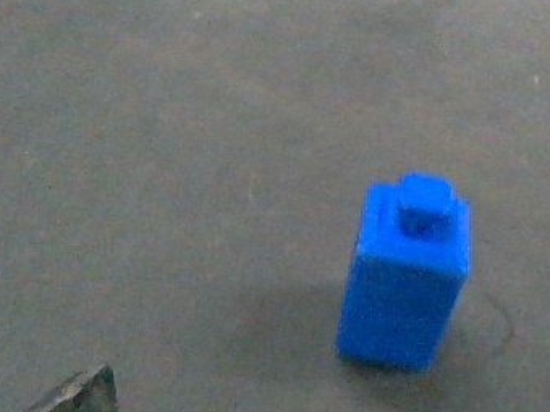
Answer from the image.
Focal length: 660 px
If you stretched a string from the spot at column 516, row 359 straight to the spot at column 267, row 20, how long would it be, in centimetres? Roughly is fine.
38 cm
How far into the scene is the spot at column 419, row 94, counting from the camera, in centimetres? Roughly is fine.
51 cm
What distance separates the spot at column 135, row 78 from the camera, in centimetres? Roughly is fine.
49 cm
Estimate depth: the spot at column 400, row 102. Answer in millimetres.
495 mm
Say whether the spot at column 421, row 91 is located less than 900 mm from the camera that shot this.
yes
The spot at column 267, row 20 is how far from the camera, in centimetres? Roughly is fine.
58 cm
